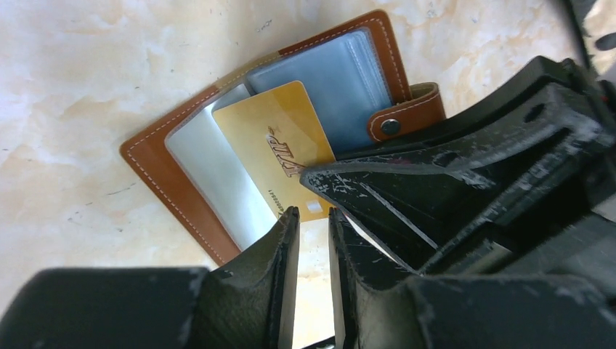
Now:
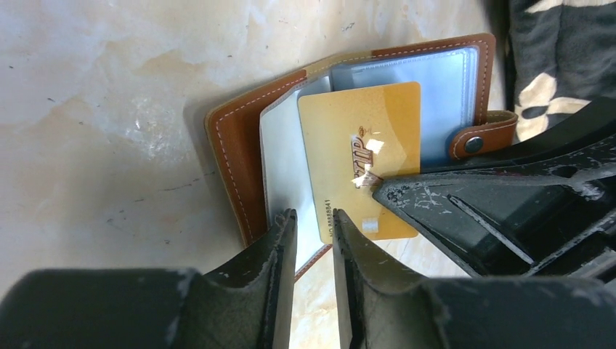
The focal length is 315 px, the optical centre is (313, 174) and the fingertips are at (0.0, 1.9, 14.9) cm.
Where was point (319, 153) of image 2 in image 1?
[247, 153]
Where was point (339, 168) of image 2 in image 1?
[267, 162]
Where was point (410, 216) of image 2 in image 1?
[333, 199]
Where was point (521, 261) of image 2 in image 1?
[428, 245]
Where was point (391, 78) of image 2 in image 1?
[290, 76]
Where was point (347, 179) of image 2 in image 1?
[278, 171]
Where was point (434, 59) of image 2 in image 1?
[322, 52]
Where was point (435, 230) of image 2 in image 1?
[359, 211]
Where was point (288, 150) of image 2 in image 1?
[217, 154]
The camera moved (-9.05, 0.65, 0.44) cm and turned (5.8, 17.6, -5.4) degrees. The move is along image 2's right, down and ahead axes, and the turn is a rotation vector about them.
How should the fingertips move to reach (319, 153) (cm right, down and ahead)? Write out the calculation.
Same point in image 1: (247, 153)
Lens distortion: small
Without the rotation = (247, 153) rotated by (-5.8, -17.6, 5.4) degrees = (137, 173)
Disparity in x = 137 - 319 = -182 px
Pixels from centre = 137 - 313 = -176 px
Depth = (focal length * move right - pixels from centre * move ahead) / disparity = (315 * (-9.05) - (-176) * 0.44) / (-182) = (-2850.75 - (-77.44)) / (-182) = -2773.31 / (-182) = 15.2 cm
Right of the camera = (x - centre x) * depth / focal length = (319 - 313) * 15.2 / 315 = 0.3 cm
Down from the camera = (y - centre y) * depth / focal length = (153 - 174) * 15.2 / 315 = -1.0 cm
From the fingertips = (right, down, depth) - fingertips = (0.3, -1.0, 15.2) - (0.0, 1.9, 14.9) = (0.3, -2.9, 0.3) cm
Would the fingertips close on that exact spot? no
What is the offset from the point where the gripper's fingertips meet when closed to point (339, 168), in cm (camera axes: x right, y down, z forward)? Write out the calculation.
Same point in image 1: (267, 162)
Lens distortion: small
Without the rotation = (267, 162) rotated by (-5.8, -17.6, 5.4) degrees = (160, 185)
Disparity in x = 160 - 339 = -179 px
Pixels from centre = 160 - 313 = -153 px
Depth = (focal length * move right - pixels from centre * move ahead) / disparity = (315 * (-9.05) - (-153) * 0.44) / (-179) = (-2850.75 - (-67.32)) / (-179) = -2783.43 / (-179) = 15.5 cm
Right of the camera = (x - centre x) * depth / focal length = (339 - 313) * 15.5 / 315 = 1.3 cm
Down from the camera = (y - centre y) * depth / focal length = (168 - 174) * 15.5 / 315 = -0.3 cm
From the fingertips = (right, down, depth) - fingertips = (1.3, -0.3, 15.5) - (0.0, 1.9, 14.9) = (1.3, -2.2, 0.6) cm
Would the fingertips close on that exact spot? no
